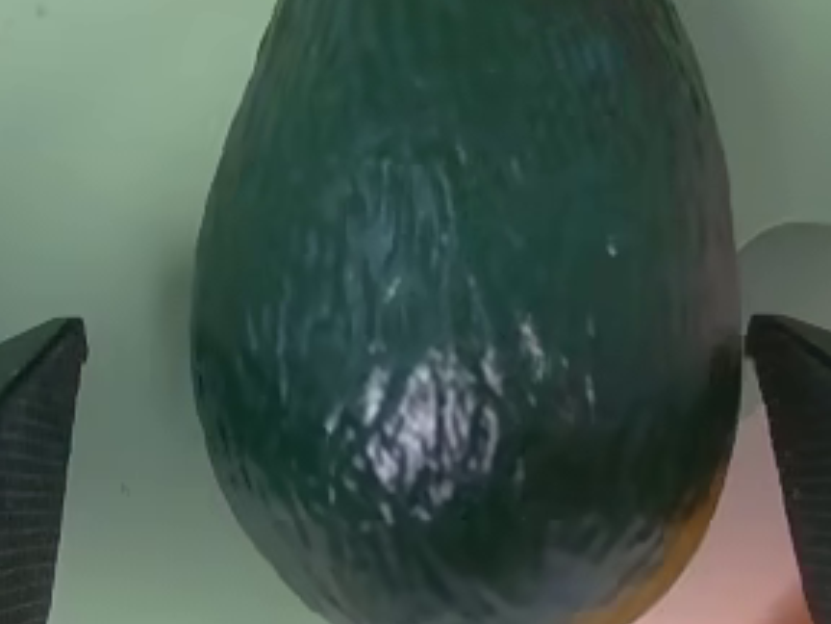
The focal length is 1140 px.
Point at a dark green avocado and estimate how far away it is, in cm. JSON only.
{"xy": [463, 319], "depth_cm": 10.0}
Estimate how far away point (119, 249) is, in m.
0.15
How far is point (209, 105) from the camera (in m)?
0.15
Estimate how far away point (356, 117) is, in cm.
10.5
